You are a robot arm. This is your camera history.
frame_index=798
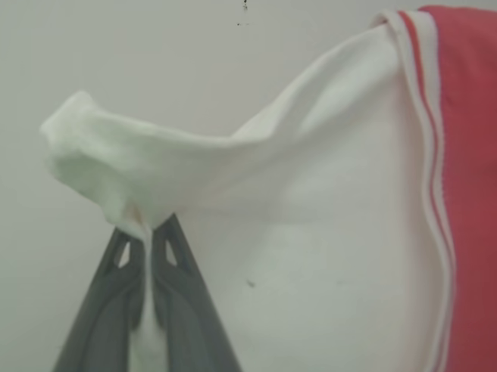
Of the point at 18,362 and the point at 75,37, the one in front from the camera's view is the point at 75,37.
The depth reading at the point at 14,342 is 35.0 cm.
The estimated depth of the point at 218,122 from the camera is 35.2 cm.
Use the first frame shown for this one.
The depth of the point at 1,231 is 32.1 cm.
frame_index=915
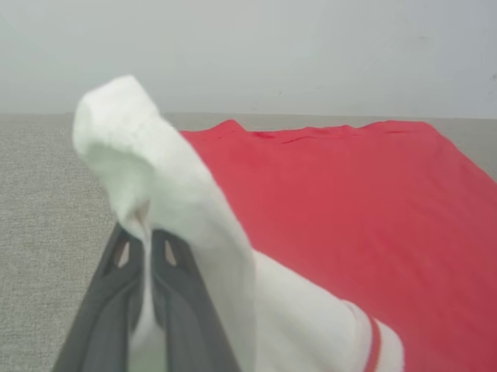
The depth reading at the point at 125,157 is 6.9 cm.
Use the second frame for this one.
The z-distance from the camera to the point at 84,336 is 5.9 cm.
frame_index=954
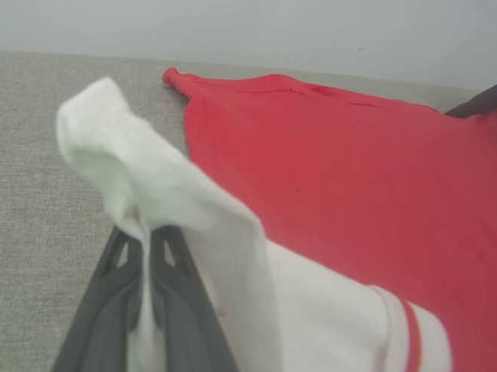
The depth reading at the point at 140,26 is 47.8 cm.
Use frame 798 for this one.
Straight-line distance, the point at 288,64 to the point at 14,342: 39.9 cm.
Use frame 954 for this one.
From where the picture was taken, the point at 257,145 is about 25.3 cm away.
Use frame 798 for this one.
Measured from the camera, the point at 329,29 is 36.3 cm away.
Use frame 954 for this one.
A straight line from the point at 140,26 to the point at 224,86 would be 25.5 cm long.
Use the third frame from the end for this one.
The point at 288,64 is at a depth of 35.9 cm.
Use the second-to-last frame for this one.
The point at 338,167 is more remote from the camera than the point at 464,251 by 6.6 cm.
